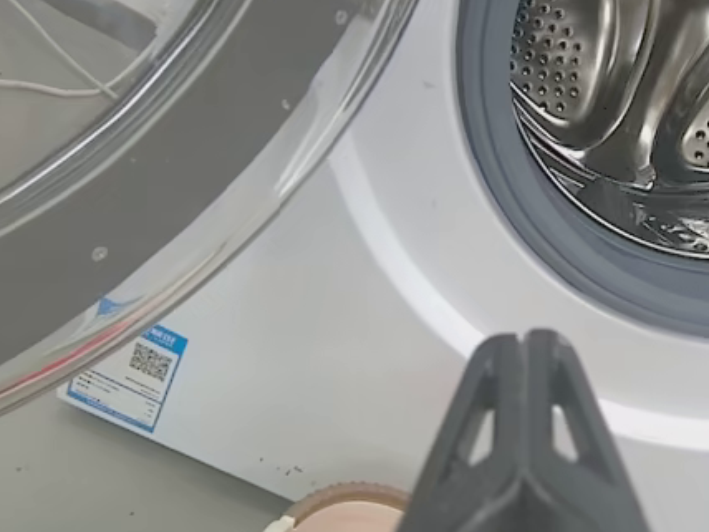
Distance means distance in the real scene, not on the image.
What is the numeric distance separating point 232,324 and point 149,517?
18.2 centimetres

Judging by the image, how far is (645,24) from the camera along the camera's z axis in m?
0.77

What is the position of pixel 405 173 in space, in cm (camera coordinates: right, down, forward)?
(3.0, -5.5, 49.8)

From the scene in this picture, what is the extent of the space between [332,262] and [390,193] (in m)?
0.06

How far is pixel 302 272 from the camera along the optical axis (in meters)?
0.54

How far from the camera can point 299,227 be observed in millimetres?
518

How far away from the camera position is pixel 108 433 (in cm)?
69.7

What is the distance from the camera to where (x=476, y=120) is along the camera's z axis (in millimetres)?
468

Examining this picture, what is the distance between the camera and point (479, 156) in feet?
1.58

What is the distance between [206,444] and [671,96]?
552 mm

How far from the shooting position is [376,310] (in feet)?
1.76

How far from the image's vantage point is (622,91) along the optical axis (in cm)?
80.7

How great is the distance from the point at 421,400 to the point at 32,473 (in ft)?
0.98

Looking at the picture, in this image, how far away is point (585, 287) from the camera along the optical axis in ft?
1.64

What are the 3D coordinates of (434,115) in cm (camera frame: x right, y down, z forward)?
(4.6, -8.6, 47.4)

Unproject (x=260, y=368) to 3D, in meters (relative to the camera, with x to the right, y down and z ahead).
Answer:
(-0.064, 0.073, 0.592)
